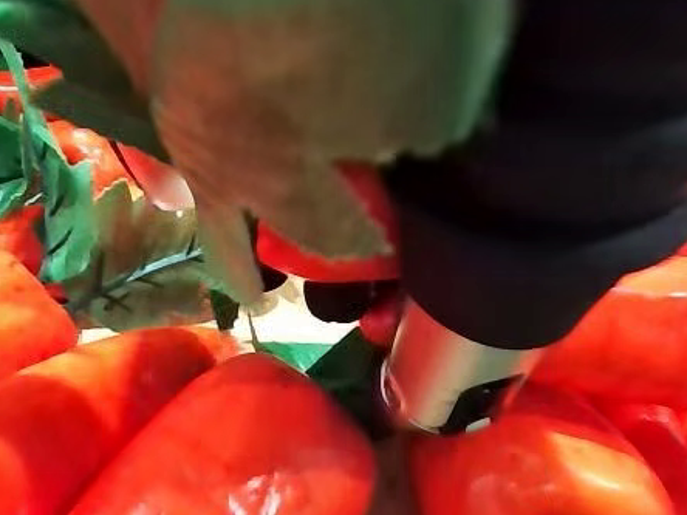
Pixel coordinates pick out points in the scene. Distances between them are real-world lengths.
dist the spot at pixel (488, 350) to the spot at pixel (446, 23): 4.2cm
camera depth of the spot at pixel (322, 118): 4.7cm
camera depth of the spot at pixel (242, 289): 10.4cm
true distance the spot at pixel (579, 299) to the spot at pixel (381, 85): 4.0cm
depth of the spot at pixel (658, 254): 6.1cm
